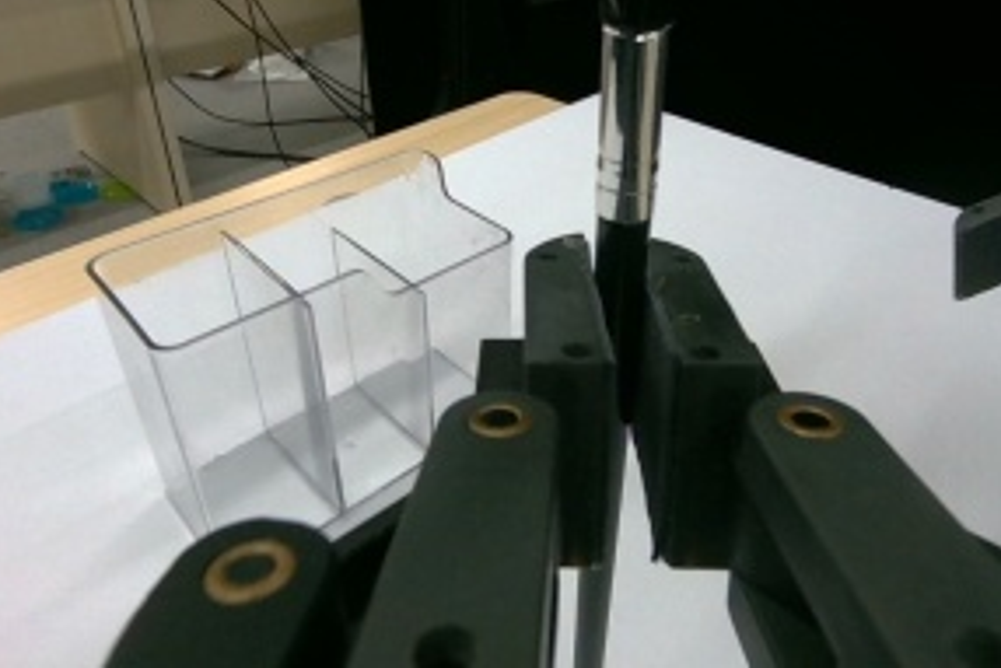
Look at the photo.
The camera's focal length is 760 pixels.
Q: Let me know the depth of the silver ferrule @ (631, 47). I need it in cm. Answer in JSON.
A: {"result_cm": 8.4}
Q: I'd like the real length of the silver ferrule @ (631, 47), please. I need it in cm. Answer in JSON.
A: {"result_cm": 2.2}
